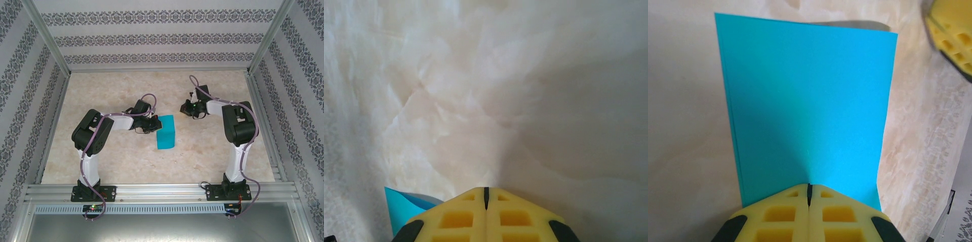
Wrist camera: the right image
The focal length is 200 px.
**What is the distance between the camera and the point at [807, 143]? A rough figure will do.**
approx. 0.08 m

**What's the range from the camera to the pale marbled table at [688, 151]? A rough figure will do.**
approx. 0.05 m

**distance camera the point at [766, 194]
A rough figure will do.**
approx. 0.07 m

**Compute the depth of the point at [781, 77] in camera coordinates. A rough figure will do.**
approx. 0.06 m

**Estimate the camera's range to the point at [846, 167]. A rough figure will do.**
approx. 0.10 m

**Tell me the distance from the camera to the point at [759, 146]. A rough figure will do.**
approx. 0.06 m

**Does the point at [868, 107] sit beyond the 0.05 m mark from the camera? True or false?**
true

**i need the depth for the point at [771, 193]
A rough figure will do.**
approx. 0.08 m

